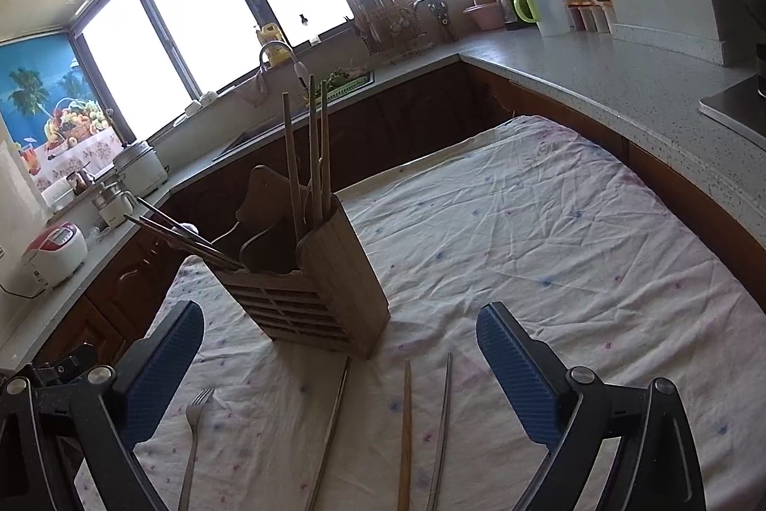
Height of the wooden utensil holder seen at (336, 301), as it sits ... 13 cm
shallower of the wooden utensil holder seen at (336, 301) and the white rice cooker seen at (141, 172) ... the wooden utensil holder
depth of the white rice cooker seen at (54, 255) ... 98 cm
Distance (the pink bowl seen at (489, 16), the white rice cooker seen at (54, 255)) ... 209 cm
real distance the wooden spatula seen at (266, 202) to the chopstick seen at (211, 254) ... 8 cm
